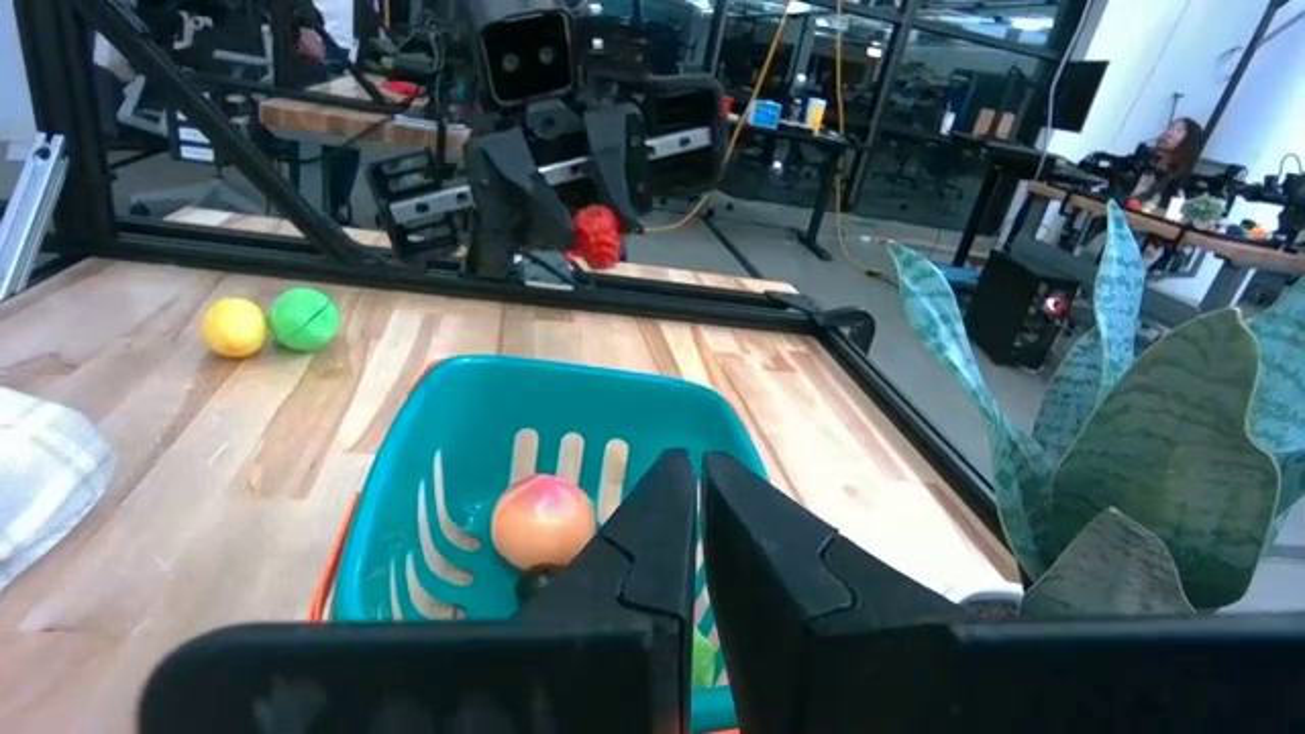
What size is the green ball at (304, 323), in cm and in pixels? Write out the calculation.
Real size ≈ 6.1 cm
Edge pixels: (304, 288), (304, 351)
Size in the image = 351 - 288 = 63 px
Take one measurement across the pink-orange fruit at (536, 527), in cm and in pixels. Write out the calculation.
Real size ≈ 5.8 cm
Edge pixels: (506, 559), (576, 488)
Size in the image = √((576 - 506)² + (559 - 488)²) = 100 px
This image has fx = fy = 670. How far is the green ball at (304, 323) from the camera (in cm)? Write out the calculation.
Distance from the camera = focal length · real size / size in the image = 670 · 6.1 / 63 = 64.9 cm
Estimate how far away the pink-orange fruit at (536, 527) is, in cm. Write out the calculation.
Distance from the camera = focal length · real size / size in the image = 670 · 5.8 / 100 = 38.9 cm
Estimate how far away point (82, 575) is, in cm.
37.7
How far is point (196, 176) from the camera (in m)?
2.242
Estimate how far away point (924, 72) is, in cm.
414.8
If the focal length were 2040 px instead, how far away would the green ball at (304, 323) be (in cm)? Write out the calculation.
Distance from the camera = focal length · real size / size in the image = 2040 · 6.1 / 63 = 197.5 cm
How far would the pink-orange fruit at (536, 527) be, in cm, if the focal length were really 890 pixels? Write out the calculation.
Distance from the camera = focal length · real size / size in the image = 890 · 5.8 / 100 = 51.6 cm
